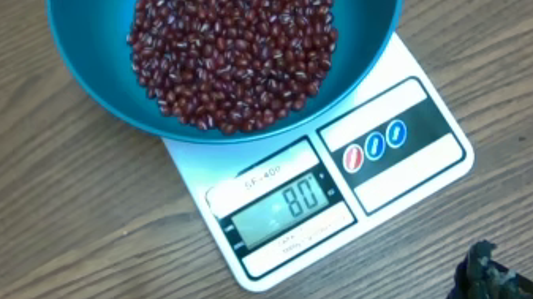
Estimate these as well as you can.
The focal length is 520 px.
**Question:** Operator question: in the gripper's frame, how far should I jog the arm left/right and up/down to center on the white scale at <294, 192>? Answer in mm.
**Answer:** right by 44mm, down by 101mm

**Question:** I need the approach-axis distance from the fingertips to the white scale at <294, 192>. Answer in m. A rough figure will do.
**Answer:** roughly 0.17m

